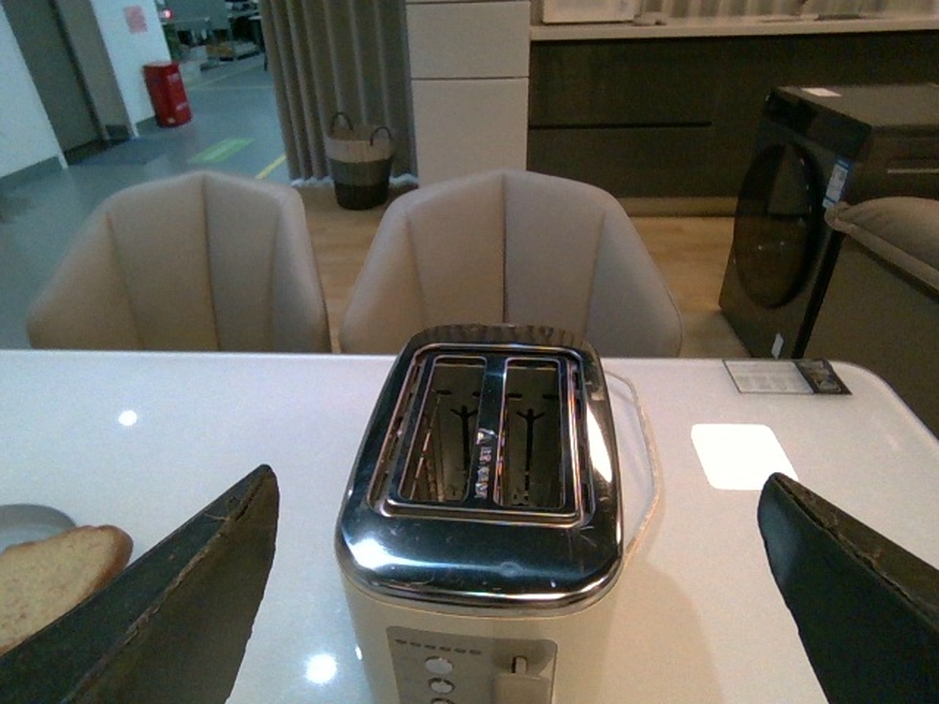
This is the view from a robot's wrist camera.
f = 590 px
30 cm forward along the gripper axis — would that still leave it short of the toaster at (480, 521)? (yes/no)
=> no
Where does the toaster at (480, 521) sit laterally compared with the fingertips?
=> left by 0.3 cm
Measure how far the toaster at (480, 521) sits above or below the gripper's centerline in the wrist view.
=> down by 15.2 cm
